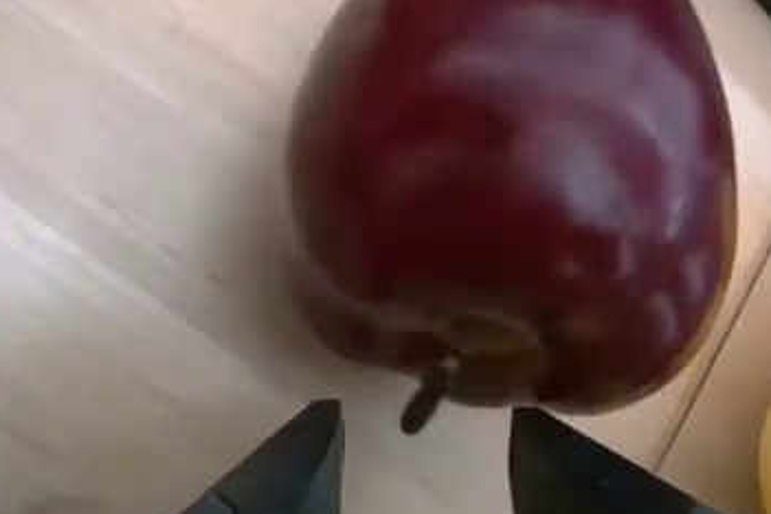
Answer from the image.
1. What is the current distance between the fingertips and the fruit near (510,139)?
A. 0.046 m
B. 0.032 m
A.
